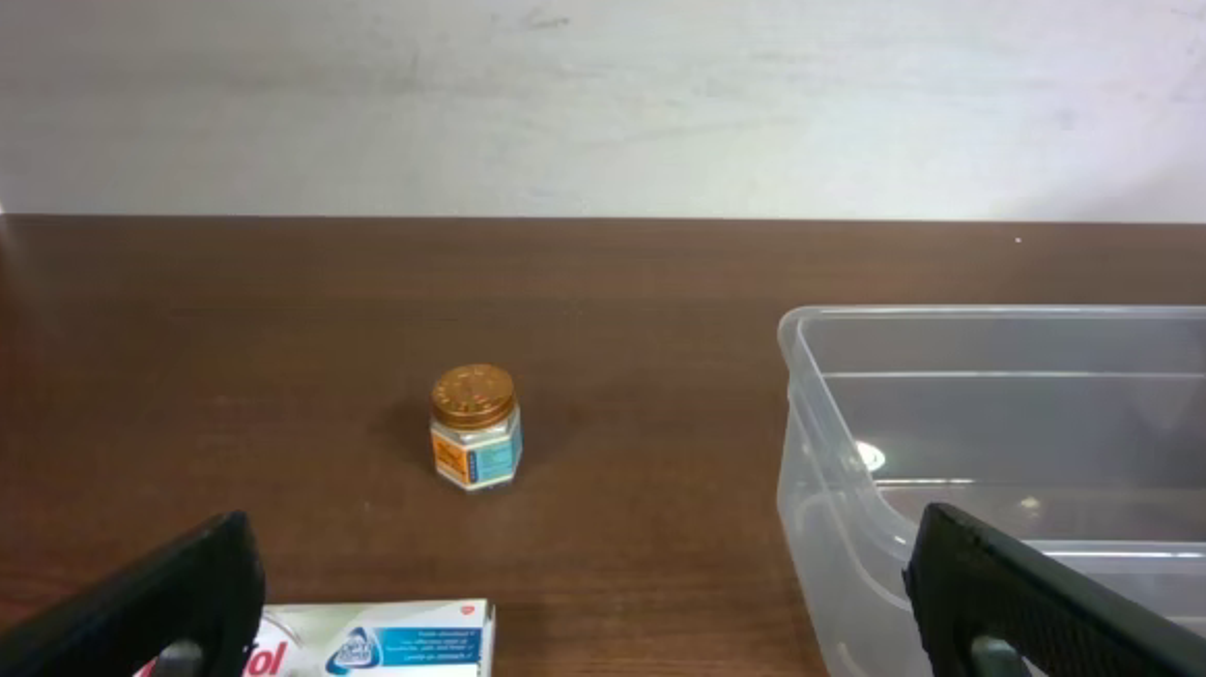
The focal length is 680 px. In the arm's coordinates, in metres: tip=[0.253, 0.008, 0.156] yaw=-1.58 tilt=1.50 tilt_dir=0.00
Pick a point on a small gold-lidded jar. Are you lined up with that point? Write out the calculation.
Small gold-lidded jar: at (477, 415)
Spot straight below the gripper: below the image
Offset right in the image ~ -0.054 m
Offset up in the image ~ 0.184 m
Image right, in the arm's axes = (cos(yaw), sin(yaw)) = (cos(-1.58), sin(-1.58)) = (-0.009, -1.000)
Image up, in the arm's axes = (-sin(yaw), cos(yaw)) = (1.000, -0.009)
Move = offset right * image right + offset up * image up = -0.054 * (-0.009, -1.000) + 0.184 * (1.000, -0.009) = (0.184, 0.052) m
New position = tip + move = (0.253, 0.008) + (0.184, 0.052) = (0.437, 0.060) m
Distance to move = sqrt(0.184**2 + 0.052**2) = 0.191 m
Lined up (within 0.02 m)? 0.191 >= 0.02, so no
